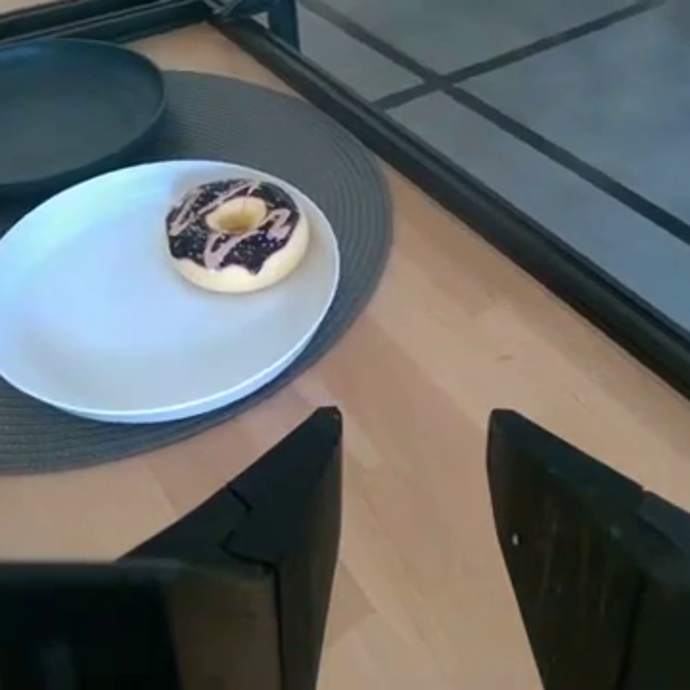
To get the chocolate-iced donut more centred, should the arm rotate the camera a bit left? yes
In the camera view, which side of the chocolate-iced donut, left or right, faces toward the gripper? right
